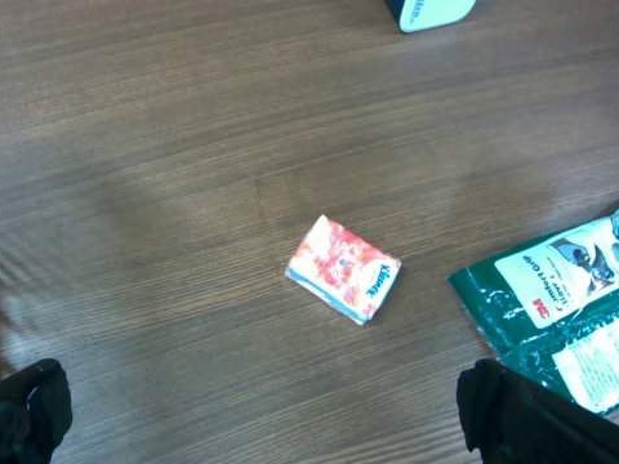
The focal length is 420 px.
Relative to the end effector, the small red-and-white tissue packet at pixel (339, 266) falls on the right.
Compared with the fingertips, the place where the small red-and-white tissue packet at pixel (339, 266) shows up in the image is higher.
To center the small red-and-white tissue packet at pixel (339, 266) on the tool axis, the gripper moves 52 mm right and 89 mm down.
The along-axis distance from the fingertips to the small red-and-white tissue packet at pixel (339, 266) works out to 203 mm.
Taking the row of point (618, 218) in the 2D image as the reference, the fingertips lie below it.
